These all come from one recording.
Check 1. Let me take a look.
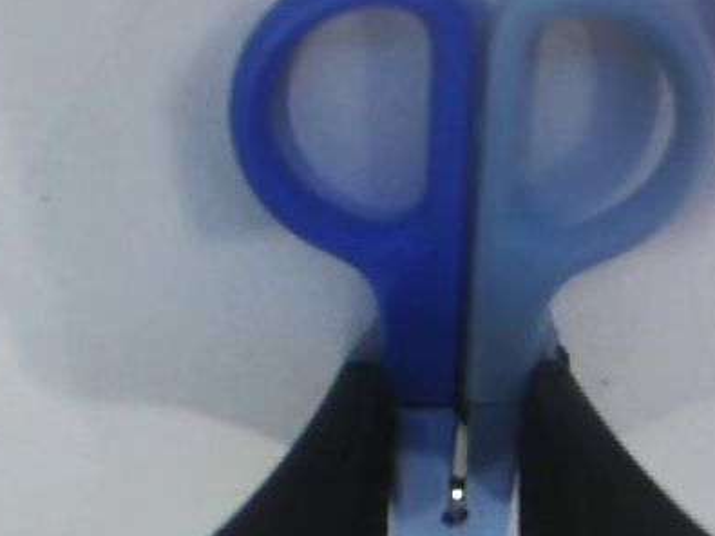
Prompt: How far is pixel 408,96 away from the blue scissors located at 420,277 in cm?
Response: 2.2cm

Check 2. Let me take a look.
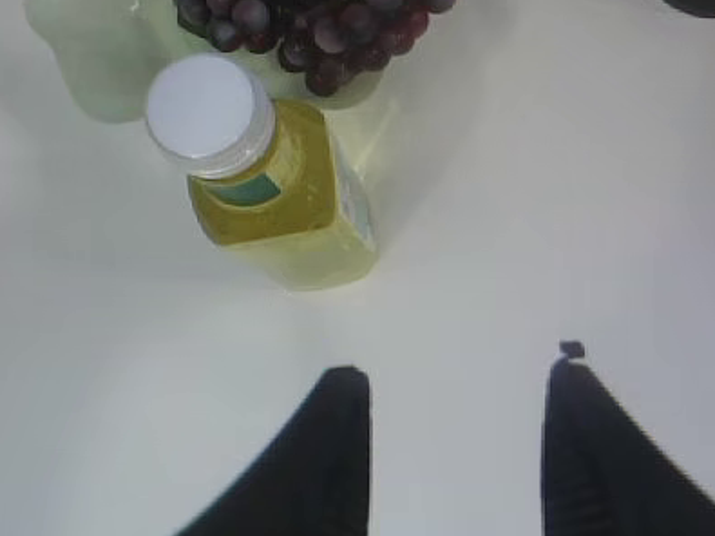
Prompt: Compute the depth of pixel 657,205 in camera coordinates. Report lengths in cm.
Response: 46.9cm

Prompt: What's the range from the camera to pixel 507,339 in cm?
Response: 46.9cm

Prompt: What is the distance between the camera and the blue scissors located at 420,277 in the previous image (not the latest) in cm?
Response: 10.7cm

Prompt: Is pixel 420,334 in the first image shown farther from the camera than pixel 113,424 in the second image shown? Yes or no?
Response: no

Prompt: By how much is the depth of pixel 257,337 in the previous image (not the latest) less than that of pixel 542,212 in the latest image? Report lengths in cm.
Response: 35.7cm

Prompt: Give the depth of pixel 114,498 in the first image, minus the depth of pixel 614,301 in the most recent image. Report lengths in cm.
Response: -32.5cm

